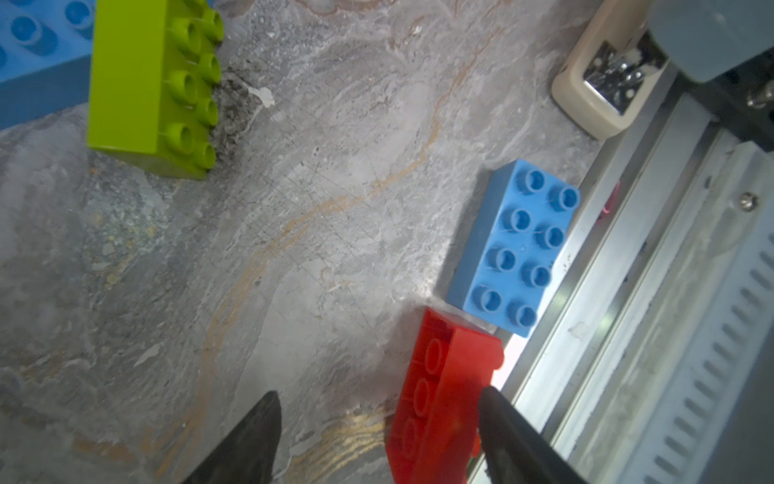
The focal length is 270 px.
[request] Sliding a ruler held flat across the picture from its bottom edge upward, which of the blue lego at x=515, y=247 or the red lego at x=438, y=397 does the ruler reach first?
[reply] The red lego
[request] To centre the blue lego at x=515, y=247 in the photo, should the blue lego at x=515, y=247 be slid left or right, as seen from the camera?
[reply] Left
